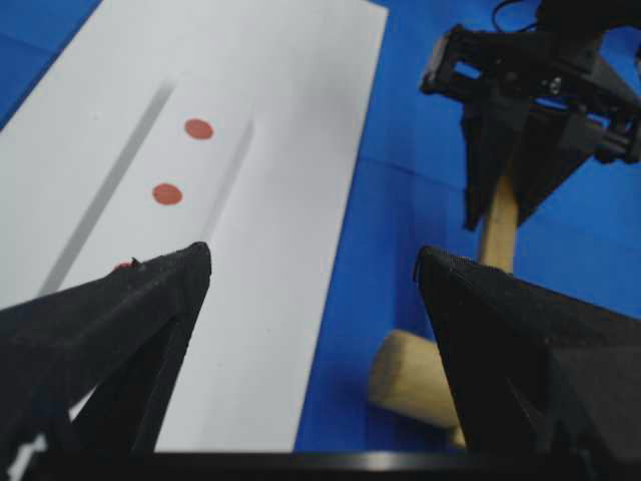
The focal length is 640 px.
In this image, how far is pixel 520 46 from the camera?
0.347 metres

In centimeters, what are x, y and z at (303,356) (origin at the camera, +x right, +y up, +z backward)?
(-0.3, -6.7, -36.2)

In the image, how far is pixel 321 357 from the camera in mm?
369

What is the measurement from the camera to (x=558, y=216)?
1.666ft

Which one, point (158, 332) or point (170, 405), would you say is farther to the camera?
point (170, 405)

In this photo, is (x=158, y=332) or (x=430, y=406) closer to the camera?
(x=158, y=332)

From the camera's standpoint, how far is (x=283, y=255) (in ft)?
1.316

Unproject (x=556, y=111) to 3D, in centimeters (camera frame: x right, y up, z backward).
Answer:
(14.2, 7.3, -36.7)

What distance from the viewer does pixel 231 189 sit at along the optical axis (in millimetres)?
421

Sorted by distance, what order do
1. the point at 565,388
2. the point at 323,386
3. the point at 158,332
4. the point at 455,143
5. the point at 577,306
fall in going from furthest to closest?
the point at 455,143 > the point at 323,386 > the point at 158,332 > the point at 577,306 > the point at 565,388

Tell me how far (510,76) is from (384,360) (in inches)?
6.79

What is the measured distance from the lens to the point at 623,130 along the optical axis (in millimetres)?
365

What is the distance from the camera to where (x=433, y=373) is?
0.315 m

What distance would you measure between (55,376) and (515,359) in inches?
2.79

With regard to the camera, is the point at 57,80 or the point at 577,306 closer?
the point at 577,306

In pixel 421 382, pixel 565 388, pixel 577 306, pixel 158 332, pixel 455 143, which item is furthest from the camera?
pixel 455 143

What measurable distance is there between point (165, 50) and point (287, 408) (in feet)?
0.969

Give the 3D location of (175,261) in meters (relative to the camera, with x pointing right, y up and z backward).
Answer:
(-0.030, -0.005, -0.145)

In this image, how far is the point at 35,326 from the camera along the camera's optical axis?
0.101m

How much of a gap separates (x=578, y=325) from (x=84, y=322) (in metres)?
0.080

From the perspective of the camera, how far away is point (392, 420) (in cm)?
35.8

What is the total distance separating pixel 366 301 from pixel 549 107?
0.159m

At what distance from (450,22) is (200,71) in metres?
0.286
